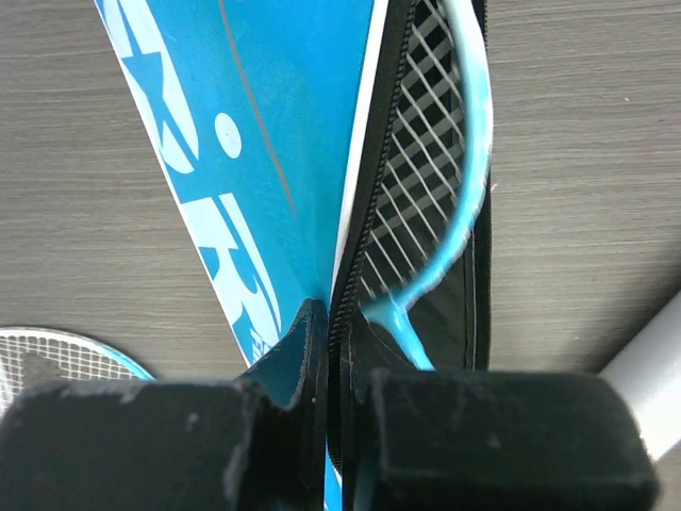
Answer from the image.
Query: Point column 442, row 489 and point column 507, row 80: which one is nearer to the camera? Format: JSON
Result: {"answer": "point column 442, row 489"}
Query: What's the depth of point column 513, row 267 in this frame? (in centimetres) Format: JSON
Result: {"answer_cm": 32.9}
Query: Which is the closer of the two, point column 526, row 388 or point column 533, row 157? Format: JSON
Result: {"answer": "point column 526, row 388"}
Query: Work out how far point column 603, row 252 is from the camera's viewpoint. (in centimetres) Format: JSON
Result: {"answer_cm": 32.2}
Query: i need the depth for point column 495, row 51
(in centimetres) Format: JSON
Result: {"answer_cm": 28.5}
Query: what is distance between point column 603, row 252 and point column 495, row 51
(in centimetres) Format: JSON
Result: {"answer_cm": 17.4}
